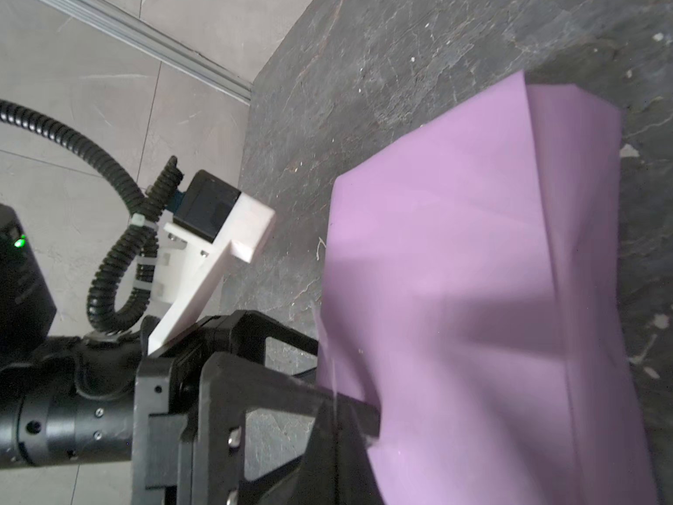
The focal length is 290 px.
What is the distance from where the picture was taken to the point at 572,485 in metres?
0.078

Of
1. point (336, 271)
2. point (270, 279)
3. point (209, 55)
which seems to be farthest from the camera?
point (209, 55)

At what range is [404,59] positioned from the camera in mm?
271

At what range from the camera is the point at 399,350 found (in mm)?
130

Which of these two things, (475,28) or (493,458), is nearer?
(493,458)

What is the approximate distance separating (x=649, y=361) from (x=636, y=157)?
8.5cm

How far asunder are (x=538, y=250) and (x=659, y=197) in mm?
88

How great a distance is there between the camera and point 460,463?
0.331 ft

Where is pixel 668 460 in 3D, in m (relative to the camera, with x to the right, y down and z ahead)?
(0.130, 0.076, 0.114)

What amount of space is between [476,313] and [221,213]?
129mm

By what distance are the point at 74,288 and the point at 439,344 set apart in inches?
26.01

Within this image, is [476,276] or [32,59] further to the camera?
[32,59]

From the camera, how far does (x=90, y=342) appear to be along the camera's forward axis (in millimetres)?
157

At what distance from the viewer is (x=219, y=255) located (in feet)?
0.497

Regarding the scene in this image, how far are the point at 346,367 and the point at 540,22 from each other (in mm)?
225

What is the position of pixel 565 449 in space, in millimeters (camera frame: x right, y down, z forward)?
(63, 51, 80)

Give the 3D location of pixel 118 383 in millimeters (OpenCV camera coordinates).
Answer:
(-103, 58, 140)

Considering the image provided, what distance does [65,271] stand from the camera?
20.71 inches

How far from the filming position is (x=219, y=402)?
108 millimetres

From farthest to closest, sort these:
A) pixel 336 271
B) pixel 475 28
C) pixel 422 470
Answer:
pixel 475 28 → pixel 336 271 → pixel 422 470

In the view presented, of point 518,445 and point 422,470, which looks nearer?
point 518,445

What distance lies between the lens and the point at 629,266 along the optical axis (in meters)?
0.131

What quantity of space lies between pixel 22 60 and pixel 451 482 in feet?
2.623
